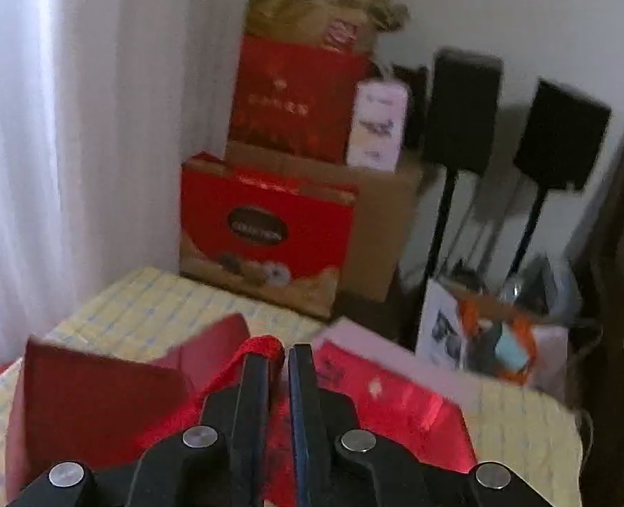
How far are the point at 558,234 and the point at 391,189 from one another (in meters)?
0.639

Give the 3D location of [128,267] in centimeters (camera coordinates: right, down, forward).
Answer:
(-26.9, 2.2, 60.0)

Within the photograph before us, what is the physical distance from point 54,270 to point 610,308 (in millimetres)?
986

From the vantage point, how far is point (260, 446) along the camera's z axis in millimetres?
77

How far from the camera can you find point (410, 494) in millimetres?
64

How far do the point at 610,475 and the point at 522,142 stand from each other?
72.3cm

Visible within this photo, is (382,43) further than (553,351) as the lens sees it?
Yes

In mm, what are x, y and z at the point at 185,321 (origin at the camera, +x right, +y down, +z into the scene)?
(-151, 82, 502)

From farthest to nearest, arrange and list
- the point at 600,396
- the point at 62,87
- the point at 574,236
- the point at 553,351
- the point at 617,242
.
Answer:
the point at 574,236, the point at 617,242, the point at 553,351, the point at 600,396, the point at 62,87

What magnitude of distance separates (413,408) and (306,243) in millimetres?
453

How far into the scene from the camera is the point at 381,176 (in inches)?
30.67

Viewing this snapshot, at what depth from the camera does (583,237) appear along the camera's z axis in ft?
3.407

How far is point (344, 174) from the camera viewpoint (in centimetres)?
77.8

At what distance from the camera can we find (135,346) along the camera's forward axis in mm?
451

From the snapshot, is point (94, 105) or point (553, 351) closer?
point (94, 105)

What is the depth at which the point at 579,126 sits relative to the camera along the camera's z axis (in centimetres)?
77.7

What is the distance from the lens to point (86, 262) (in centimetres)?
52.2

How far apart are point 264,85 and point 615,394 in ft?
2.645

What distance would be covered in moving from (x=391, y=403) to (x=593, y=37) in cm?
103.2

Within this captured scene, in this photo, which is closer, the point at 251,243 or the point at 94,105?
the point at 94,105

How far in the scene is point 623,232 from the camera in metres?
0.892

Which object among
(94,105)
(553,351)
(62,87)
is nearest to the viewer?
(62,87)

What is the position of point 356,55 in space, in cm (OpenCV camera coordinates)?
(8.3, -34.6, 70.7)
